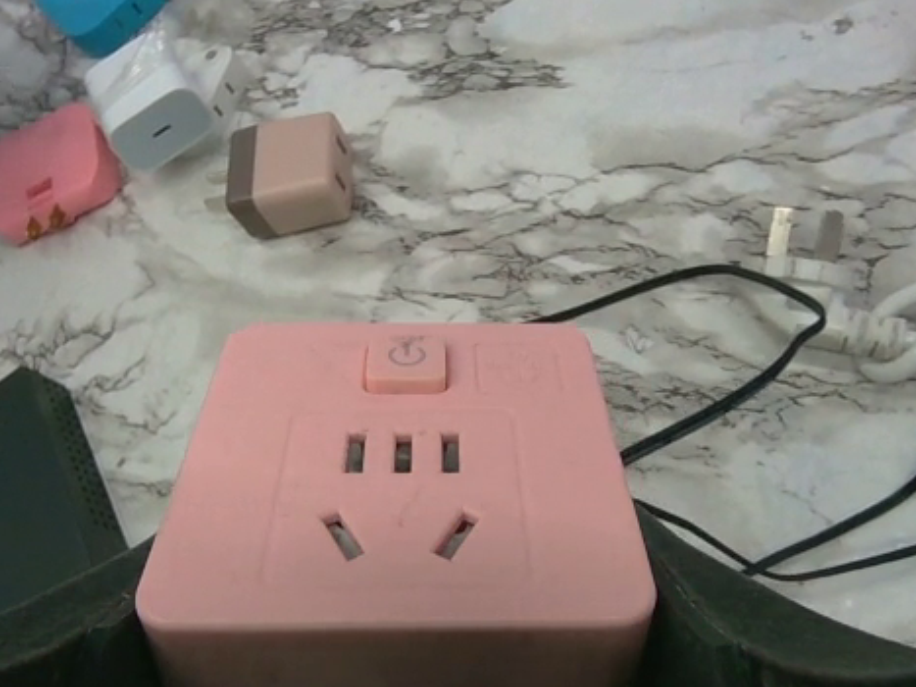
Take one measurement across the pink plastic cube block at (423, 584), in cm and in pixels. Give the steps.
Actual size ≈ 5.9 cm
Edge pixels: (140, 584), (652, 584)
Size in the image = 652 − 140 = 512 px
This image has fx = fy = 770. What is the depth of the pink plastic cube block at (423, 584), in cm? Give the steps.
Depth = focal length × actual size / size in the image = 770 × 5.9 / 512 = 8.9 cm
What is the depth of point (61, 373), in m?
0.33
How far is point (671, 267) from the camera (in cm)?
26.9
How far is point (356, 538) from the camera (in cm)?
9.2
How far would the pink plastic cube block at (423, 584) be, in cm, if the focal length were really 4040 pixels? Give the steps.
Depth = focal length × actual size / size in the image = 4040 × 5.9 / 512 = 46.6 cm
